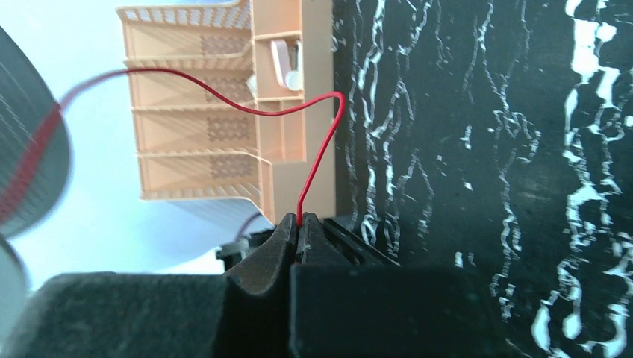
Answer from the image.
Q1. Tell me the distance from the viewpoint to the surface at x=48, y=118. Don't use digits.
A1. twenty-two inches

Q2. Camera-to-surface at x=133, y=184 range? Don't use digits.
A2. twenty-five inches

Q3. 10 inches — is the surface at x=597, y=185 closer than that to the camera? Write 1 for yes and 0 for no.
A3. 1

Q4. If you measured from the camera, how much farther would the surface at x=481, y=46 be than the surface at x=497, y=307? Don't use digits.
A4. seven inches

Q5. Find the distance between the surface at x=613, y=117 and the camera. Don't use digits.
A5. six inches

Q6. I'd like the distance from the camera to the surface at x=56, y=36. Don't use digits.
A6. twenty-two inches

